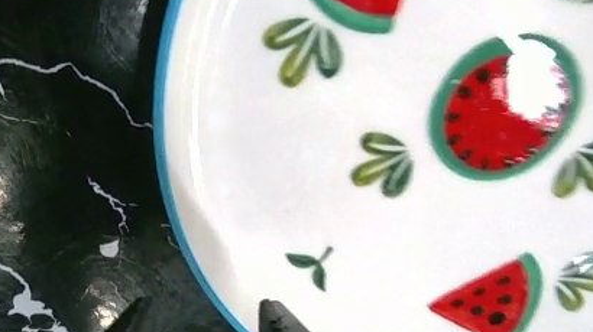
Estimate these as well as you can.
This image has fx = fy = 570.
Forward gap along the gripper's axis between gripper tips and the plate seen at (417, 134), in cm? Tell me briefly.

4.5 cm or so.

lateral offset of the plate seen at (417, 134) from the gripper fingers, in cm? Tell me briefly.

Something like 5.8 cm right.

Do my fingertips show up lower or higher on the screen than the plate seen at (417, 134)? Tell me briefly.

In the picture, the fingertips appear lower than the plate seen at (417, 134).

